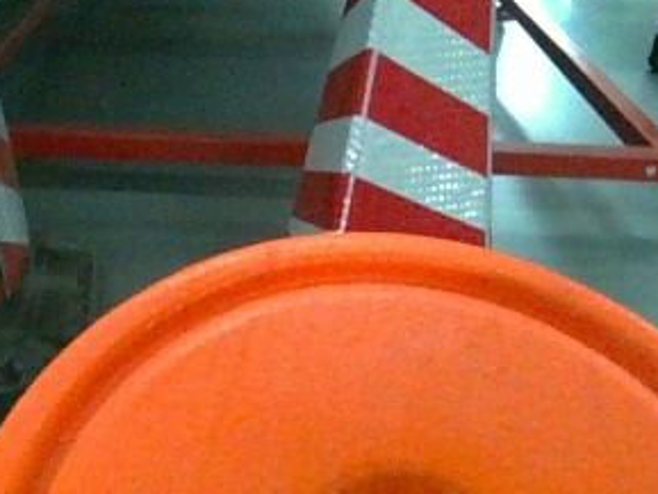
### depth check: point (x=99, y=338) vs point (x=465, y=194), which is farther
Point (x=465, y=194).

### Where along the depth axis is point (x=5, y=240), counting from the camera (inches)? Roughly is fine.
38 inches.

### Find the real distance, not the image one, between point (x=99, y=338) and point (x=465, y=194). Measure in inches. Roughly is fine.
38 inches.

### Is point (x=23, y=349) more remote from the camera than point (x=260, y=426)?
Yes.

